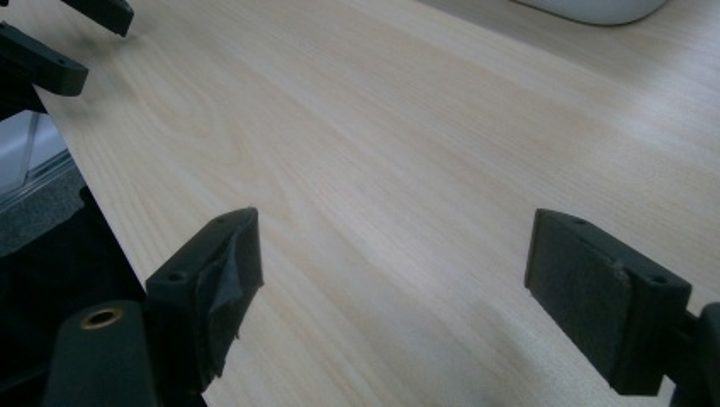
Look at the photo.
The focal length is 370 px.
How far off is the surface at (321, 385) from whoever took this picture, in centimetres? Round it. approximately 12 cm
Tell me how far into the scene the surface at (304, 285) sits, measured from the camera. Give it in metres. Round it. approximately 0.14 m
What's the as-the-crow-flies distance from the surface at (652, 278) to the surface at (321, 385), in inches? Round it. approximately 4 in
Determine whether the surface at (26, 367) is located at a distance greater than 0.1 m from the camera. yes
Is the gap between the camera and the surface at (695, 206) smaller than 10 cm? no
